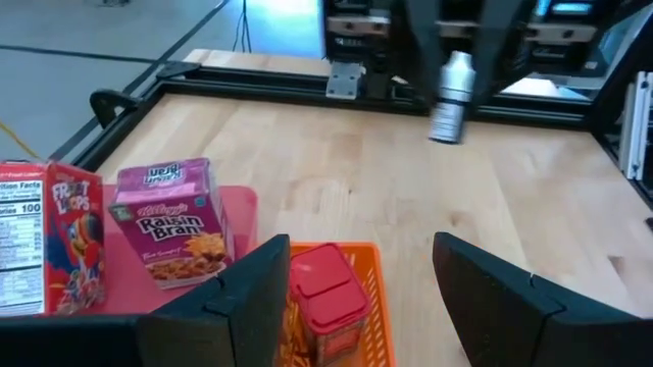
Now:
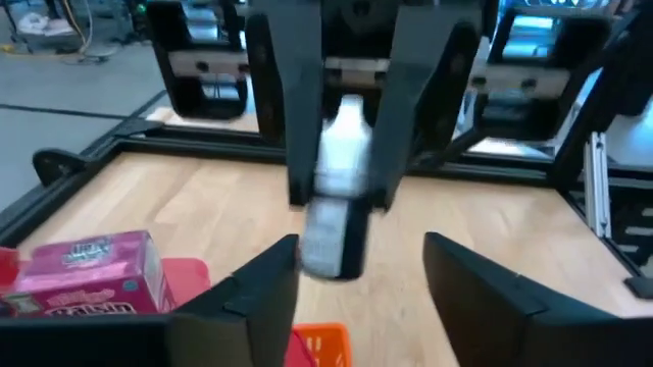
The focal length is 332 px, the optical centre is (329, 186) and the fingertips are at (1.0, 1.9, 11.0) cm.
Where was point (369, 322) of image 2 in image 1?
[397, 246]
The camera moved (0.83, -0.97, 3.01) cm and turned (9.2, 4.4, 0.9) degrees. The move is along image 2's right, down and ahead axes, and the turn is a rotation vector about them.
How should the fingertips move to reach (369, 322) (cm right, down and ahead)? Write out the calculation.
In image 1: (397, 246)
Lens distortion: small
Without the rotation = (397, 246) rotated by (-9.2, -4.4, -0.9) degrees = (374, 301)
Parallax in y = 301 - 322 = -21 px
Pixels from centre = 301 - 186 = 115 px
Depth = (focal length · move down - pixels from centre · move ahead) / parallax = (332 · (-0.97) - 115 · 3.01) / (-21) = (-322.04 - 346.15) / (-21) = -668.19 / (-21) = 31.8 cm
Right of the camera = (x - centre x) · depth / focal length = (369 - 329) · 31.8 / 332 = 3.8 cm
Down from the camera = (y - centre y) · depth / focal length = (322 - 186) · 31.8 / 332 = 13.0 cm
Offset = (right, down, depth) - fingertips = (3.8, 13.0, 31.8) - (1.0, 1.9, 11.0) = (2.8, 11.1, 20.8) cm
Between the fingers? no
